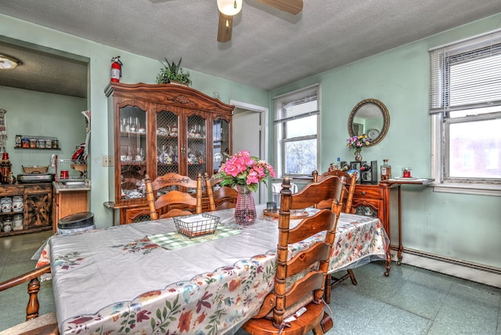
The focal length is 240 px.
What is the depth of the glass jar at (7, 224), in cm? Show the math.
Edge pixels: (7, 216), (7, 232)
True size ≈ 25.1 cm
Size in the image = 232 − 216 = 16 px
Depth = focal length × true size ÷ size in the image = 240 × 25.1 ÷ 16 = 376.5 cm
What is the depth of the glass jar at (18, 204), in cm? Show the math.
Edge pixels: (17, 195), (17, 212)
True size ≈ 27.1 cm
Size in the image = 212 − 195 = 17 px
Depth = focal length × true size ÷ size in the image = 240 × 27.1 ÷ 17 = 382.6 cm
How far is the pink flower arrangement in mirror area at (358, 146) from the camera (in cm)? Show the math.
Edge pixels: (349, 149), (365, 134)
True size ≈ 27.2 cm
Size in the image = √((365 − 349)² + (149 − 134)²) = 22 px
Depth = focal length × true size ÷ size in the image = 240 × 27.2 ÷ 22 = 296.7 cm
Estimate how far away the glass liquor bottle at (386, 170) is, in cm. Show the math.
Edge pixels: (385, 158), (386, 180)
True size ≈ 24.1 cm
Size in the image = √((386 − 385)² + (180 − 158)²) = 22 px
Depth = focal length × true size ÷ size in the image = 240 × 24.1 ÷ 22 = 262.9 cm
